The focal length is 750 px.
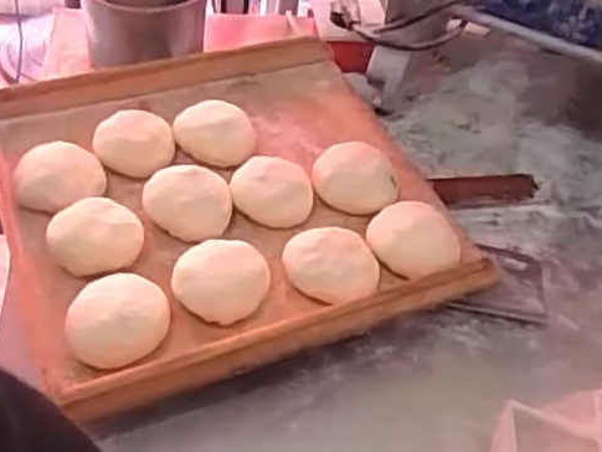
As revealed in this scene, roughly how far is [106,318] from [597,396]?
1.235ft

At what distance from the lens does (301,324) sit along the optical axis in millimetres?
579

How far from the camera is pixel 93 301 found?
562 millimetres

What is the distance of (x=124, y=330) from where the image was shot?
55.8 cm

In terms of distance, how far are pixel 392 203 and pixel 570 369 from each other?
21.3cm

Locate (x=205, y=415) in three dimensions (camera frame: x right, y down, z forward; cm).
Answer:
(-7.5, 14.8, 58.6)

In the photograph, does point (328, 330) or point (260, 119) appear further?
point (260, 119)

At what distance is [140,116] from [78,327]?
249mm

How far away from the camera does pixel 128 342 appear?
55.9cm

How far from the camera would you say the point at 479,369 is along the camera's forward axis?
0.66 meters

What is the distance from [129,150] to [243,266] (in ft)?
0.58

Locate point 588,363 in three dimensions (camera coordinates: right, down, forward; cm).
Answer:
(25.5, 12.1, 67.4)

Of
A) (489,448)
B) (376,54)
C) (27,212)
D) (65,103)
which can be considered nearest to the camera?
(489,448)

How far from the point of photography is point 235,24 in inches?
40.28

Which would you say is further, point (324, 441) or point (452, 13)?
point (452, 13)

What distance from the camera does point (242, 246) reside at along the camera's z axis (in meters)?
0.62

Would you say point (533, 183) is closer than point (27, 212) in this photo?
No

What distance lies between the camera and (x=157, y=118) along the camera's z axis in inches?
28.78

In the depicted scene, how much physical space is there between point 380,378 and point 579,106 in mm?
542

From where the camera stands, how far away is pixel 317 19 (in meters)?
0.95

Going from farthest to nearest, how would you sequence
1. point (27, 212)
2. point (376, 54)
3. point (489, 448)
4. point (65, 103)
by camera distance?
1. point (376, 54)
2. point (65, 103)
3. point (27, 212)
4. point (489, 448)

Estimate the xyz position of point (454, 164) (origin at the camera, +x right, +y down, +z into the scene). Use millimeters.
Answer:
(171, -68, 843)

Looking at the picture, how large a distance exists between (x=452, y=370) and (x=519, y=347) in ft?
0.23
